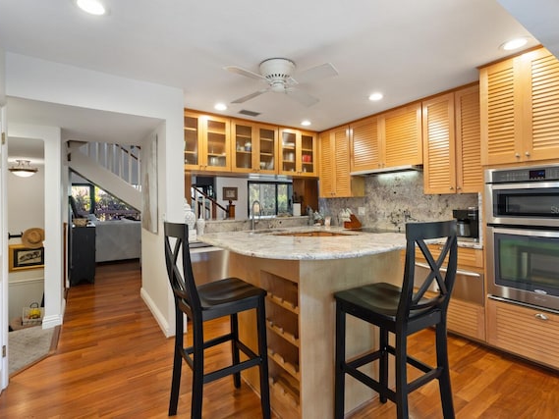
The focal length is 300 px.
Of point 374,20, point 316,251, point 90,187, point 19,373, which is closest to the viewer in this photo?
point 316,251

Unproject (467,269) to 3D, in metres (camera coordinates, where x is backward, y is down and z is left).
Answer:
(-2.66, 0.54, -1.68)

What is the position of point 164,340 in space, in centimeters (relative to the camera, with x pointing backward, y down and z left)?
(-272, 122, 107)

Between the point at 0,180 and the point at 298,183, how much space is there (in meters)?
3.64

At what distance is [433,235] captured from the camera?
130 centimetres

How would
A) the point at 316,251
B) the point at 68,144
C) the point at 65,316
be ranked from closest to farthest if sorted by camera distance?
the point at 316,251 < the point at 65,316 < the point at 68,144

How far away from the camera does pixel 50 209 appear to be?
10.1 feet

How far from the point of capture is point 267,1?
166 cm

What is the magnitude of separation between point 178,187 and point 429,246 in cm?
260

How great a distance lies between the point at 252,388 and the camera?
6.66 ft

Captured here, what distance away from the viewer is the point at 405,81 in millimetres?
2798

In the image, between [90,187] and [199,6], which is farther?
[90,187]

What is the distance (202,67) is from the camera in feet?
7.93

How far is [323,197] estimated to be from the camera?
4798mm

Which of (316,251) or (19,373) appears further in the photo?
(19,373)

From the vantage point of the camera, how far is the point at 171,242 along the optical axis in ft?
9.13

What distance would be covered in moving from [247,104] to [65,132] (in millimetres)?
2050

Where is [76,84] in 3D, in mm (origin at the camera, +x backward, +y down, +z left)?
(-2391, -1019, 1662)

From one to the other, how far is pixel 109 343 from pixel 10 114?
2.25 m

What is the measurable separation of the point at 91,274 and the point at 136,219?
2.87 m

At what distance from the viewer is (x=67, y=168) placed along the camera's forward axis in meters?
4.27

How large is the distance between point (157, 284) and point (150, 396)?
57.1 inches

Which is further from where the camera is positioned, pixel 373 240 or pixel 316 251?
pixel 373 240
